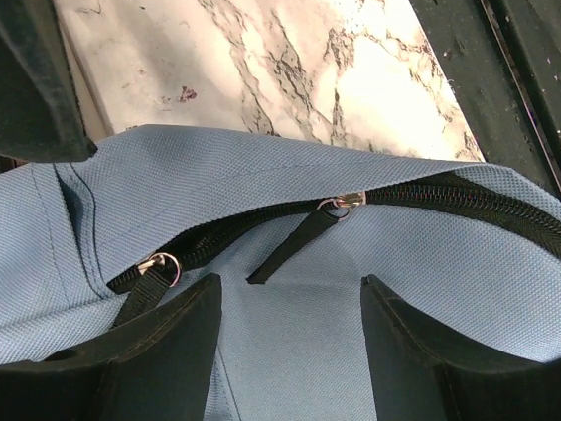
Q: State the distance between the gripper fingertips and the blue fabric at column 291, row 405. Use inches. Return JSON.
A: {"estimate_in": 2.5}
